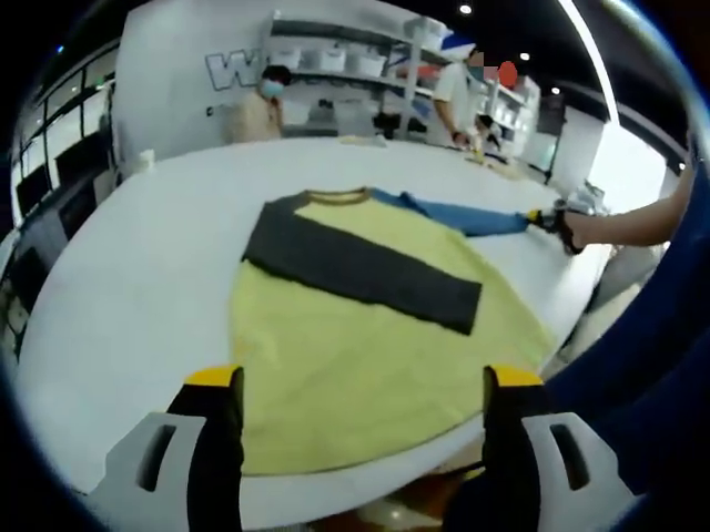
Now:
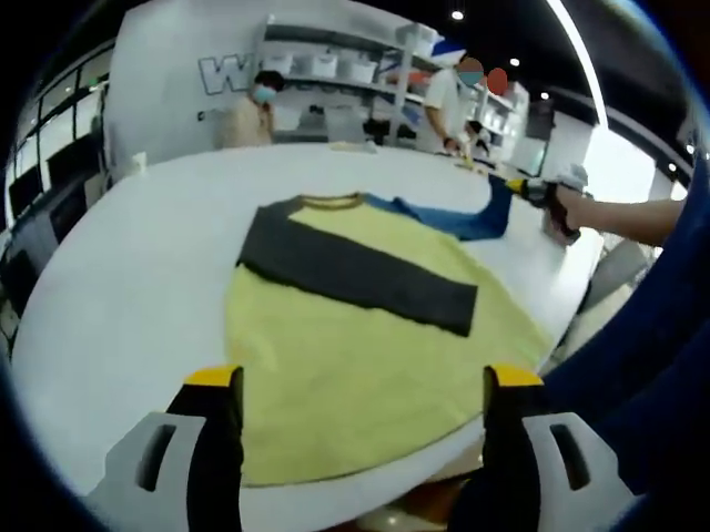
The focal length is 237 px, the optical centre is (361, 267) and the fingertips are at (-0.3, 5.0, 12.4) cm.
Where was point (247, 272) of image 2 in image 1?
[252, 267]
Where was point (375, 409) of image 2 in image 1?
[372, 406]
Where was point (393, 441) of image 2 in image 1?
[389, 437]
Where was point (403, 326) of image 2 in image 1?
[405, 323]
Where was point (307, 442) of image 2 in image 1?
[305, 437]
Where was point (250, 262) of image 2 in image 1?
[255, 258]
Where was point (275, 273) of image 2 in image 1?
[280, 269]
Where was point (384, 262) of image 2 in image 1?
[389, 258]
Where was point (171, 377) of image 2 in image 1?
[179, 372]
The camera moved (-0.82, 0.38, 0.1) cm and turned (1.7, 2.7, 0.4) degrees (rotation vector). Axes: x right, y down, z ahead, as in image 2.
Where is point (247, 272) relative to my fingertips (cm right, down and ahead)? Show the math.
In image 1: (252, 267)
Lens distortion: small
Without the rotation = (252, 267) rotated by (-1.7, -2.7, -0.4) degrees = (238, 275)
Disparity in x = 238 − 247 = -9 px, too small to triangulate
Depth by eye ≈ 25.3 cm
Right of the camera ≈ -13.1 cm
Down from the camera ≈ 0.5 cm
Offset = (right, down, depth) − fingertips = (-13.1, 0.5, 25.3) − (-0.3, 5.0, 12.4) = (-12.8, -4.5, 12.9) cm
Between the fingers? no
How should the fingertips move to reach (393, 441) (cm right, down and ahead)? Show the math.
In image 1: (389, 437)
Lens distortion: large, but it mostly cancels out here
Without the rotation = (389, 437) rotated by (-1.7, -2.7, -0.4) degrees = (379, 447)
Disparity in x = 379 − 393 = -14 px
Pixels from centre = 379 − 361 = 18 px
Depth = (focal length × move right − pixels from centre × move ahead) / disparity = (237 × (-0.82) − 18 × 0.1) / (-14) = (-194.34 − 1.8) / (-14) = -196.14 / (-14) = 14.0 cm
Right of the camera ≈ 2.4 cm
Down from the camera ≈ 12.9 cm
Offset = (right, down, depth) − fingertips = (2.4, 12.9, 14.0) − (-0.3, 5.0, 12.4) = (2.7, 7.9, 1.6) cm
Between the fingers? no
